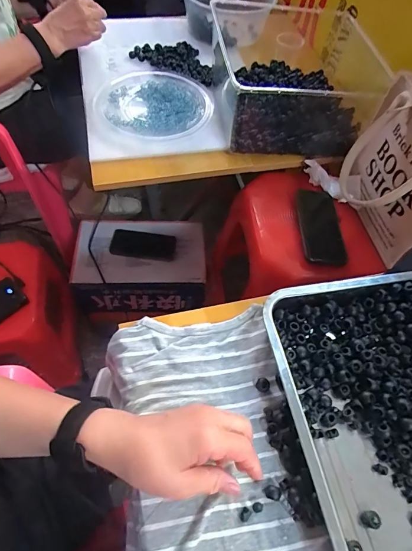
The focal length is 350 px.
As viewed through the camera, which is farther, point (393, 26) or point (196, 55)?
point (393, 26)

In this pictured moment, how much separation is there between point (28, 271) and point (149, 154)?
42.2 centimetres

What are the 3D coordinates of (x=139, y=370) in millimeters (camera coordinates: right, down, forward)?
(-78, 111, 414)

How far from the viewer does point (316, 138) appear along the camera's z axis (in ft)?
2.220

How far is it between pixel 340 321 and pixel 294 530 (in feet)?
0.753

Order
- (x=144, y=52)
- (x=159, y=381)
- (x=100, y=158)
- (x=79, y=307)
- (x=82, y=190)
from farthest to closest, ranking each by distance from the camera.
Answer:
(x=82, y=190) > (x=79, y=307) > (x=144, y=52) > (x=100, y=158) > (x=159, y=381)

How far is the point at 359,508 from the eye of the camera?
1.189 feet

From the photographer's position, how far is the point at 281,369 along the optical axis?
1.244ft

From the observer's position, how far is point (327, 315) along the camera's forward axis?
0.444 m

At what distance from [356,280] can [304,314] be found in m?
0.081

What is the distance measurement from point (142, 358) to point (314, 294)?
22.5cm

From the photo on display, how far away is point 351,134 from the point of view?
0.682 metres

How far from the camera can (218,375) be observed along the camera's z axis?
1.375 ft

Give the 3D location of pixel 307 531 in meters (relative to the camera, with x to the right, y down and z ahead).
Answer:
(0.099, 0.247, 0.347)

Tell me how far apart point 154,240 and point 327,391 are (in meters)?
0.633

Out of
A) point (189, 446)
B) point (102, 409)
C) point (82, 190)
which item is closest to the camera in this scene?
point (189, 446)

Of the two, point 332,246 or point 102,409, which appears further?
point 332,246

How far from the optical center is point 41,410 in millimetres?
352

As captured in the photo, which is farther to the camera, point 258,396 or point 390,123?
point 390,123

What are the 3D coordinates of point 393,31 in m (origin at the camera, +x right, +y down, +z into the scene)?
(0.612, -0.795, 1.141)

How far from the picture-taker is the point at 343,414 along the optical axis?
39.3 cm

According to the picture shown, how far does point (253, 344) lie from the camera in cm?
44.1

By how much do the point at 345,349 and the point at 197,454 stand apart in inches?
8.93
